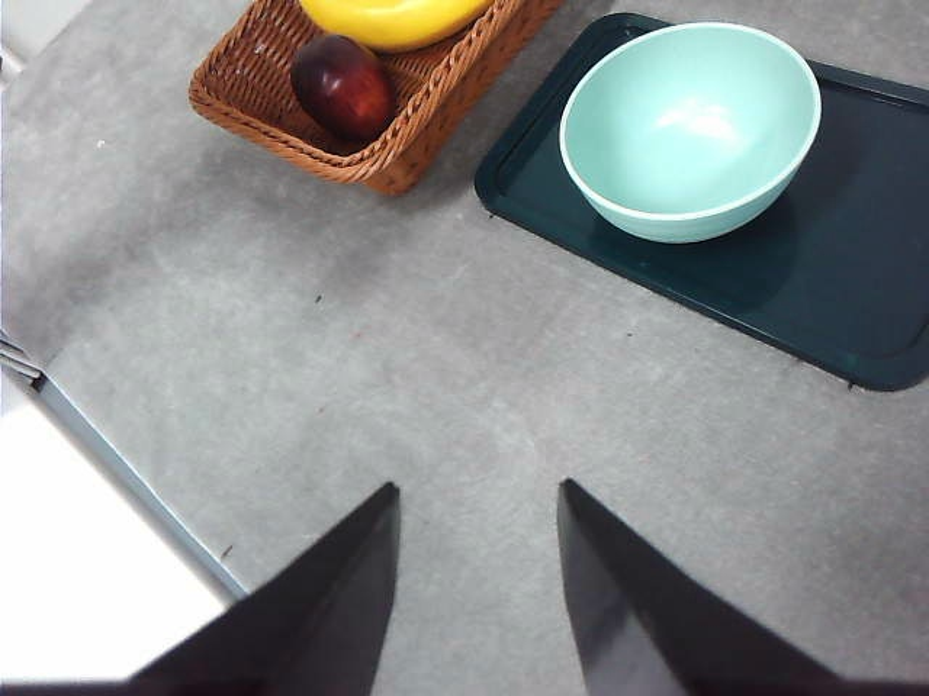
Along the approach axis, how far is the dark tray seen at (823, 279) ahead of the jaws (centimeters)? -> about 20.7 cm
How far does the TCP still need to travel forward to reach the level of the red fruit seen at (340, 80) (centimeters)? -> about 33.3 cm
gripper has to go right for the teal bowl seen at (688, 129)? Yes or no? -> yes
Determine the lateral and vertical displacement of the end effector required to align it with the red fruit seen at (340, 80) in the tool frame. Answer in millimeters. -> left 84 mm, then up 79 mm
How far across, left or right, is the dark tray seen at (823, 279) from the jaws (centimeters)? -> right 16.9 cm
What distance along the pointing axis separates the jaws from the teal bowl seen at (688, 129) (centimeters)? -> about 28.5 cm
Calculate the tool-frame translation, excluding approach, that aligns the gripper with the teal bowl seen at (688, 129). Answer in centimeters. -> right 11.9 cm, then up 5.2 cm
